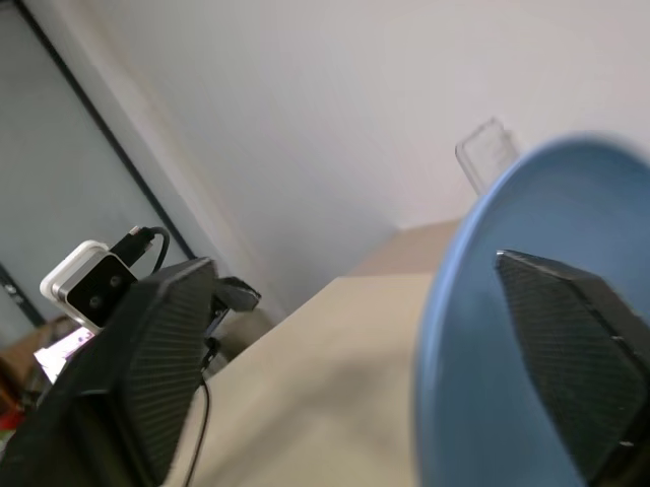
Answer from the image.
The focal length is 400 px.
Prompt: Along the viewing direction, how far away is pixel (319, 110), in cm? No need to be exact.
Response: 87 centimeters.

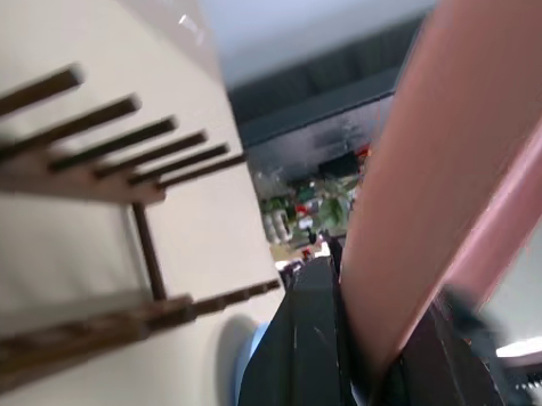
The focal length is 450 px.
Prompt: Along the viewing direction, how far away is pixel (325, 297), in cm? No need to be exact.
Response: 7 centimeters.

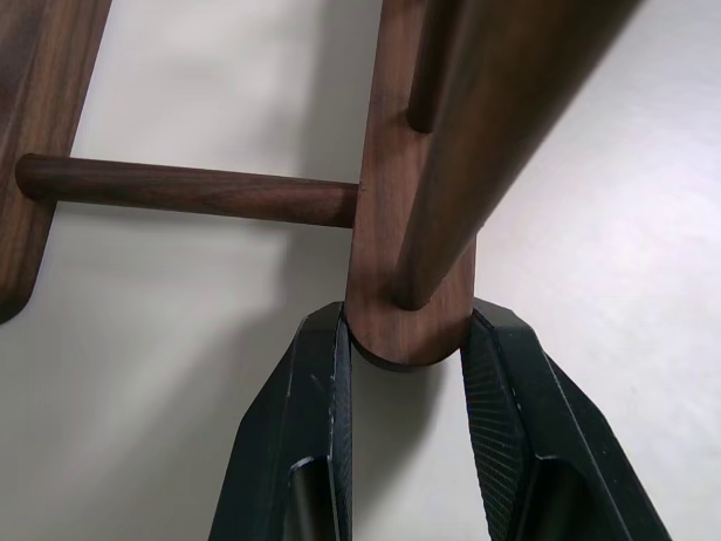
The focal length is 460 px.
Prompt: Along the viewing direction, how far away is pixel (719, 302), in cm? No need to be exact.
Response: 11 centimeters.

